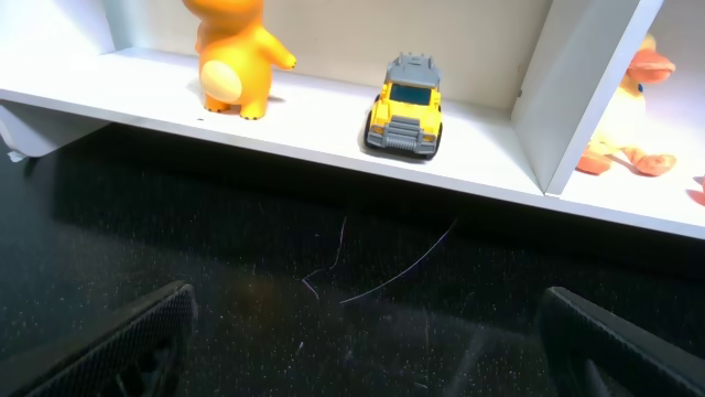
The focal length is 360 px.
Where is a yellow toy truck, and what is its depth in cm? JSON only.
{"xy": [404, 126], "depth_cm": 28.2}
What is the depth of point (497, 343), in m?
0.276
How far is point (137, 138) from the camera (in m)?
0.477
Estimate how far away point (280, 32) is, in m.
0.444
